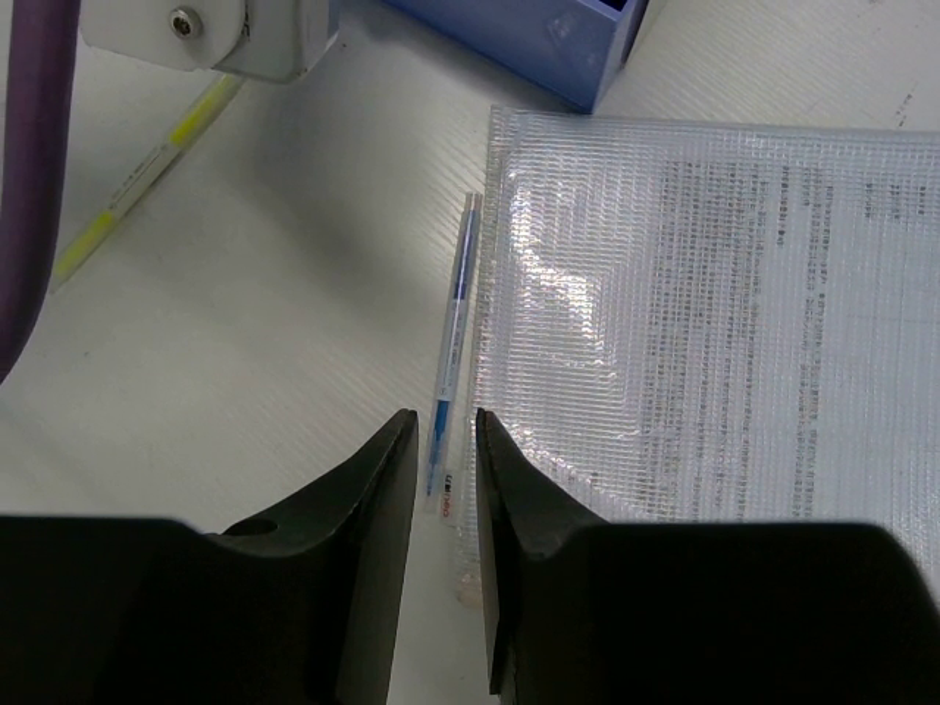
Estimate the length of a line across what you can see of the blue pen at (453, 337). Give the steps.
Real size ≈ 15.5 cm
Opposite edges: (427, 510), (475, 194)
Size in pixels = √((475 - 427)² + (510 - 194)²) = 320 px
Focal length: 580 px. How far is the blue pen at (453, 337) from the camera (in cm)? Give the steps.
Depth = focal length × real size / size in pixels = 580 × 15.5 / 320 = 28.1 cm
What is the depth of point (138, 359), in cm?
29.4
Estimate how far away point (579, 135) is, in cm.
27.8
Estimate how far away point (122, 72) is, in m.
0.302
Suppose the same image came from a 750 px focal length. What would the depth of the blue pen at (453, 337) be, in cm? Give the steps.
Depth = focal length × real size / size in pixels = 750 × 15.5 / 320 = 36.3 cm
